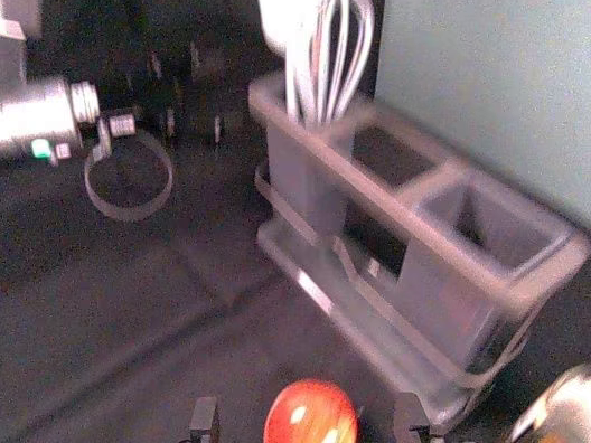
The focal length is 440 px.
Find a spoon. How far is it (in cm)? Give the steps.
Position in the image: (309, 442)
Edges: (263, 439), (358, 439)
Apparent size = 358 - 263 = 95 px
Real size: about 6.3 cm
Distance = focal length * real size / apparent size = 440 * 6.3 / 95 = 29.2 cm
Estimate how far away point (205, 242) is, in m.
0.44
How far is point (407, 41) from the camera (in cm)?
87.6
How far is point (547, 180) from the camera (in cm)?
77.4
